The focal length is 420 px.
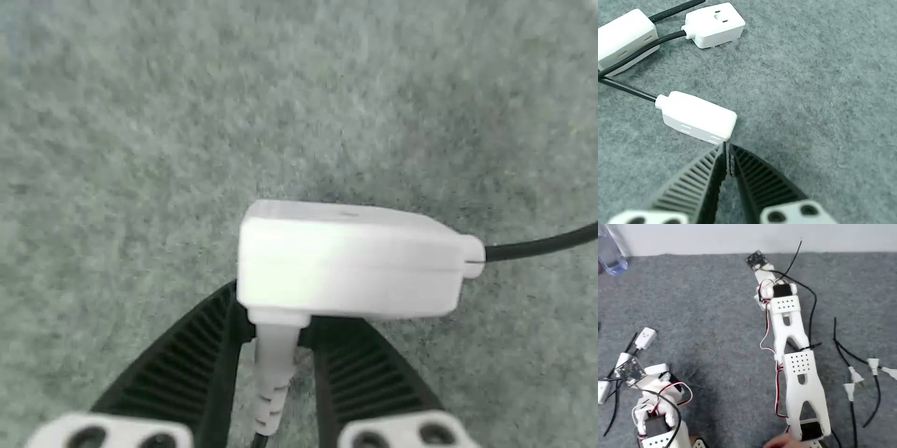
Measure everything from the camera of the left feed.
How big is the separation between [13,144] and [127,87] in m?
0.04

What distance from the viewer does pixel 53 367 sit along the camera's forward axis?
0.13m

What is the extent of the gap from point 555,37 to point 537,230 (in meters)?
0.08

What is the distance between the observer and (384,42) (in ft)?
0.52

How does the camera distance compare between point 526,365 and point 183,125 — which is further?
point 526,365

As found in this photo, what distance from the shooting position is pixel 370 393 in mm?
86

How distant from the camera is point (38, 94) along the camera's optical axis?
13.5 centimetres

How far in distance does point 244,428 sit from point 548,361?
11.9cm

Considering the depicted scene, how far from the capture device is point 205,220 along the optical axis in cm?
14.3

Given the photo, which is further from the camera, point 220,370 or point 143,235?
point 143,235

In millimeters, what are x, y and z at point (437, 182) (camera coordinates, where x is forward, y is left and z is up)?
(160, -49, 16)

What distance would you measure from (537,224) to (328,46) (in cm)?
10.6

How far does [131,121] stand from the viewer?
0.14 metres

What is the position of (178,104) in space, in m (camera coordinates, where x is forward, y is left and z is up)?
(0.143, 0.044, 0.040)

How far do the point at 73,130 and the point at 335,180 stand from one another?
8.8cm

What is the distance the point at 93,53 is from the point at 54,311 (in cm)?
8.4

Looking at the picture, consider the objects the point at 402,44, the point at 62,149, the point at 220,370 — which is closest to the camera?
the point at 220,370

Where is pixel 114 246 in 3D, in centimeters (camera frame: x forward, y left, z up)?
(13.7, 6.3, -0.7)

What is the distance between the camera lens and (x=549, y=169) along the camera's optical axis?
16.9cm

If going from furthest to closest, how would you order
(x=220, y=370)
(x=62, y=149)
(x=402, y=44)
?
(x=402, y=44) → (x=62, y=149) → (x=220, y=370)

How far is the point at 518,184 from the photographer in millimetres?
167

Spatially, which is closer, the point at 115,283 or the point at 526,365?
the point at 115,283

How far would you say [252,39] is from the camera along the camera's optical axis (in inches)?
5.87
